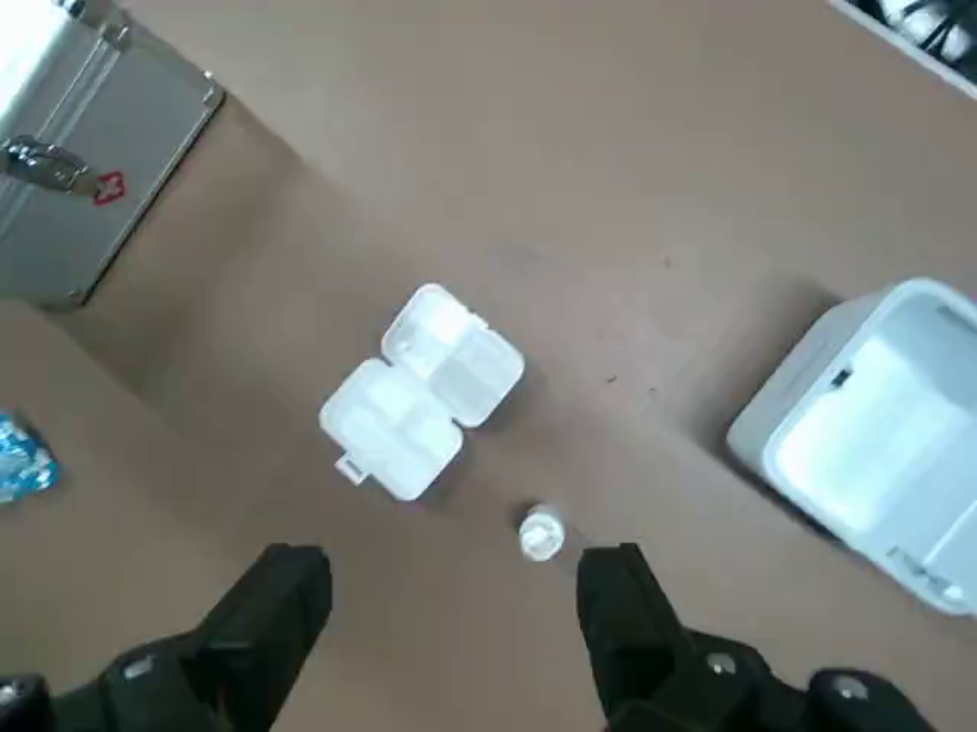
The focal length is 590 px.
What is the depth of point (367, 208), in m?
0.51
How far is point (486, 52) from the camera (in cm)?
49.0
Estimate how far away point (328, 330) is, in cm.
51.4
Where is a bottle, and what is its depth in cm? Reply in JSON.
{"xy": [541, 532], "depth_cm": 43.7}
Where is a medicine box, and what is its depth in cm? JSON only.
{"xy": [420, 414], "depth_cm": 48.7}
